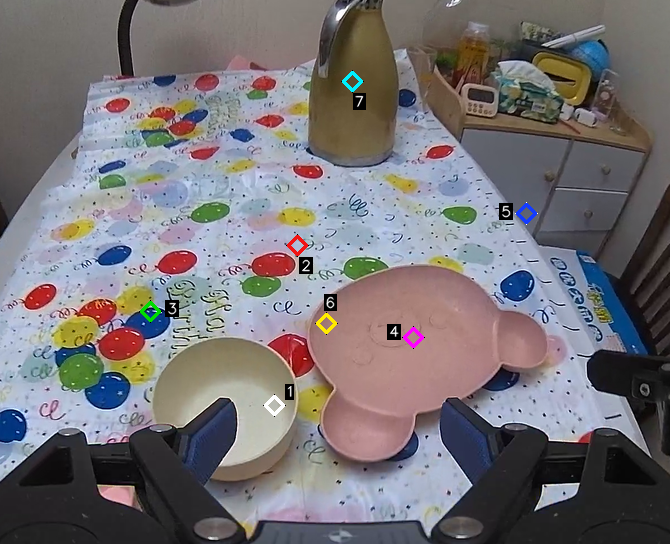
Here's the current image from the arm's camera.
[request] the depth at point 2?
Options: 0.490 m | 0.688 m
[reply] 0.490 m
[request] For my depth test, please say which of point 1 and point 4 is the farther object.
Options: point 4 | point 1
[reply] point 4
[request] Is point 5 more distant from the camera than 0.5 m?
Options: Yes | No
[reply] Yes
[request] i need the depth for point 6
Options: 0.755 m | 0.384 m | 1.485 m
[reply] 0.384 m
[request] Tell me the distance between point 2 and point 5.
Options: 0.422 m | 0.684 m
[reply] 0.684 m
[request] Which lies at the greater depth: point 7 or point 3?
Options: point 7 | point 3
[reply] point 7
